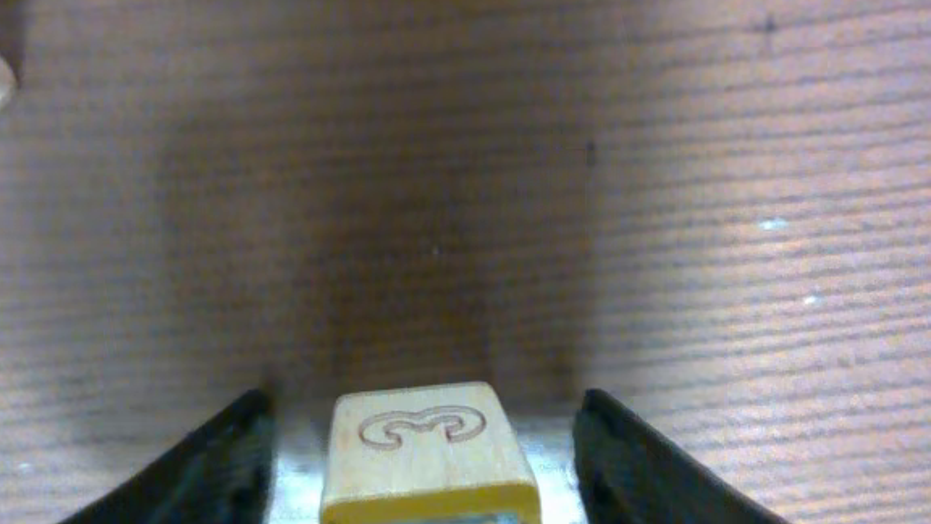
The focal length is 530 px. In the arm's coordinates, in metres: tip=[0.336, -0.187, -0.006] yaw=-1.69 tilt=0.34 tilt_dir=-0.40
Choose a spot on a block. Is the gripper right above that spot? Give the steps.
Block: at (425, 458)
Going straight down, the gripper lands at: (412, 421)
Offset right in the image ≈ 0.001 m
Offset up in the image ≈ 0.004 m
Image right, in the arm's axes = (cos(yaw), sin(yaw)) = (cos(-1.69), sin(-1.69)) = (-0.119, -0.993)
Image up, in the arm's axes = (-sin(yaw), cos(yaw)) = (0.993, -0.119)
Move = offset right × image right + offset up × image up = 0.001 × (-0.119, -0.993) + 0.004 × (0.993, -0.119) = (0.004, -0.001) m
New position = tip + move = (0.336, -0.187) + (0.004, -0.001) = (0.340, -0.188) m
Length of the move = √(0.004² + (-0.001)²) = 0.004 m
Lined up (within 0.02 m)? 0.004 < 0.02, so yes
